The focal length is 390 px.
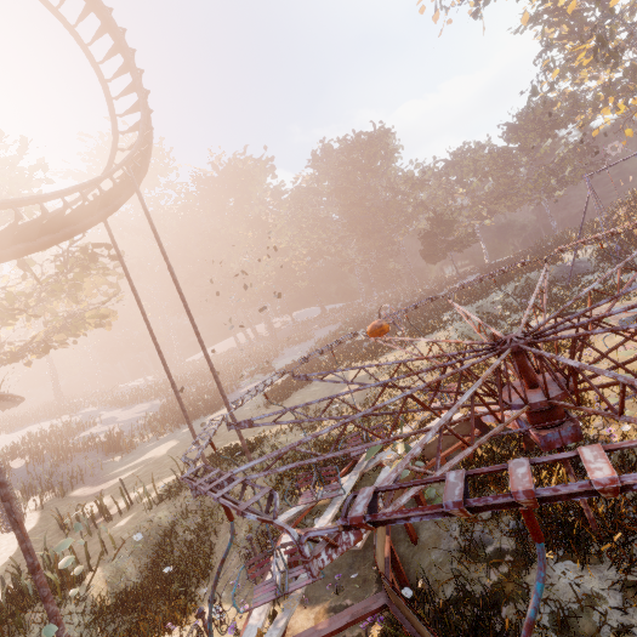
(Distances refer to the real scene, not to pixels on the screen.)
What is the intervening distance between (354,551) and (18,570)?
444 inches

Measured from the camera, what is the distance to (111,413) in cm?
4054

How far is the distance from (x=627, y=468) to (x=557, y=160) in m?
61.3

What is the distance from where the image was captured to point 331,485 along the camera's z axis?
8779 millimetres

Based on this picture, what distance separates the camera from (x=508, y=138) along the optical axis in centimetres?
5229

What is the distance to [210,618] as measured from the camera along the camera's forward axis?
347 centimetres

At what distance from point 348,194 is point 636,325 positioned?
204 feet

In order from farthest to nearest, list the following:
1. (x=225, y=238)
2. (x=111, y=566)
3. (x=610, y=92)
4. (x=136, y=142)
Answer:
1. (x=225, y=238)
2. (x=610, y=92)
3. (x=136, y=142)
4. (x=111, y=566)

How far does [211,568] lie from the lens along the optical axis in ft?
36.3

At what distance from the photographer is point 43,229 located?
1131 cm

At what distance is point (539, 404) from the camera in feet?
18.5

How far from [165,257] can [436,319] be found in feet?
61.6

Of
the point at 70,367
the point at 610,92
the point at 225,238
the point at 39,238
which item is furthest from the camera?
the point at 70,367

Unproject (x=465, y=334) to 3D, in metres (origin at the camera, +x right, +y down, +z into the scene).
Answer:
(8.21, 0.78, 21.73)

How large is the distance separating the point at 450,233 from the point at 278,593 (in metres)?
45.8

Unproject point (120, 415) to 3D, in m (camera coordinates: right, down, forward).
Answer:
(-19.06, 9.16, 38.40)

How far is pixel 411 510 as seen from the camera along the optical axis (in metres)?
1.89

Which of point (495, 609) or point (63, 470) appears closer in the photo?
point (495, 609)

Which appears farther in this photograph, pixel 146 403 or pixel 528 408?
pixel 146 403

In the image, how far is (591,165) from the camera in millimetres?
51913

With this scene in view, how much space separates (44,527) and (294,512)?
14.8 metres

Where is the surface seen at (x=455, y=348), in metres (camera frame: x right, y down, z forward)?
(6.73, 1.40, 19.14)

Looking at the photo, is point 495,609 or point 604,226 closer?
point 495,609
